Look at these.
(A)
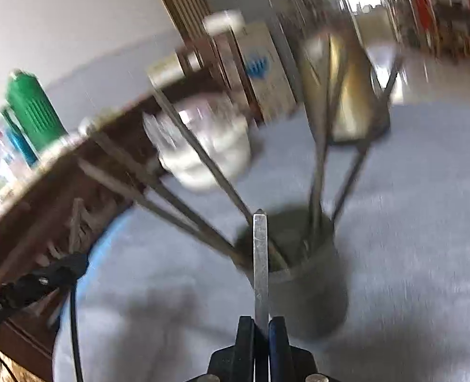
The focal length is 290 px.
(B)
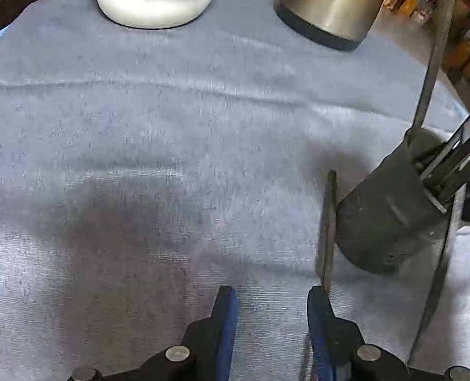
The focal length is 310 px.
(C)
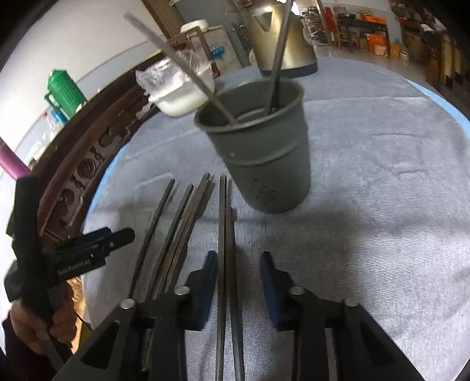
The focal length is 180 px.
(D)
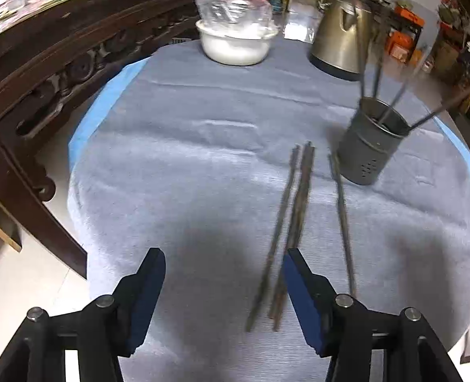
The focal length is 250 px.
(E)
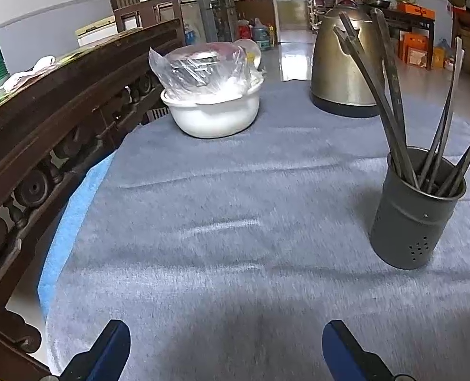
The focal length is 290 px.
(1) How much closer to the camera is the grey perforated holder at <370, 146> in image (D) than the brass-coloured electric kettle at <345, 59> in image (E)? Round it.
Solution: 0.2 m
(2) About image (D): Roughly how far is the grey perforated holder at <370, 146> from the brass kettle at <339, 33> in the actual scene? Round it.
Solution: 0.4 m
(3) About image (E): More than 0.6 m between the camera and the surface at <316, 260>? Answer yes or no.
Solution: no
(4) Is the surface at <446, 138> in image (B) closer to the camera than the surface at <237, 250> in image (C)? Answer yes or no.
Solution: no
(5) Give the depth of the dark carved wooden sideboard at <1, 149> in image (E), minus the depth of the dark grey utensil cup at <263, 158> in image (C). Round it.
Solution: 0.2 m
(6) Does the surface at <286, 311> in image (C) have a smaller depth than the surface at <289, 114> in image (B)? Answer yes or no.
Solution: yes
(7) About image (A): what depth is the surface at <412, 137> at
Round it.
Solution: 0.4 m
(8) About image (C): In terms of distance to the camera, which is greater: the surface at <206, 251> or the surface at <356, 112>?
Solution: the surface at <356, 112>
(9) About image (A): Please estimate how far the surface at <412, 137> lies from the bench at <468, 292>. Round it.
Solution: 0.3 m
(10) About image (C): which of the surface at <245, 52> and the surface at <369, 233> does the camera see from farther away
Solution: the surface at <245, 52>
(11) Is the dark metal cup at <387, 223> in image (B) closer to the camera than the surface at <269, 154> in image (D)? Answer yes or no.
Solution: yes
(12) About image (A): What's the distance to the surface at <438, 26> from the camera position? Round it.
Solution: 2.8 m
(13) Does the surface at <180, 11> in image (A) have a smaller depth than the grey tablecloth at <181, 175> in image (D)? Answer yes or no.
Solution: no
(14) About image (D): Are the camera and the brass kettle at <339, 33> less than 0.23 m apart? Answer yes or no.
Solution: no
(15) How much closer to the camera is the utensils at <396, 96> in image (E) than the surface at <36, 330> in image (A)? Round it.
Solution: 0.3 m
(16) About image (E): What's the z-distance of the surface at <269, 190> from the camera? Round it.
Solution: 0.4 m
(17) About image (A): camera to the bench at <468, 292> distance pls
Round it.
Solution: 0.2 m
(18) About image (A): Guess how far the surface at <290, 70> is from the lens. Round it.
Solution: 2.6 m
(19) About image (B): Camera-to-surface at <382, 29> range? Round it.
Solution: 2.4 m
